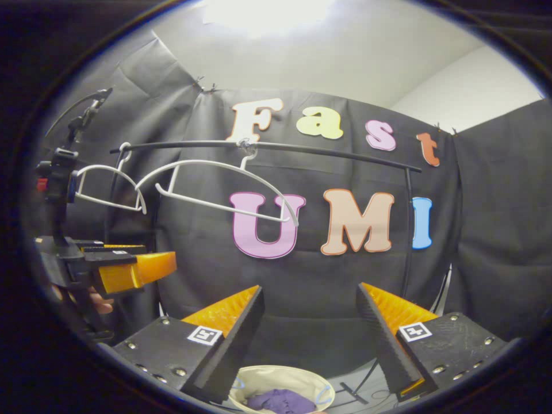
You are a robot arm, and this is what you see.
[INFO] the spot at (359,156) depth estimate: 41.7 cm
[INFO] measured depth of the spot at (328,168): 75.2 cm
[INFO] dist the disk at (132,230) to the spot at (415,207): not visible
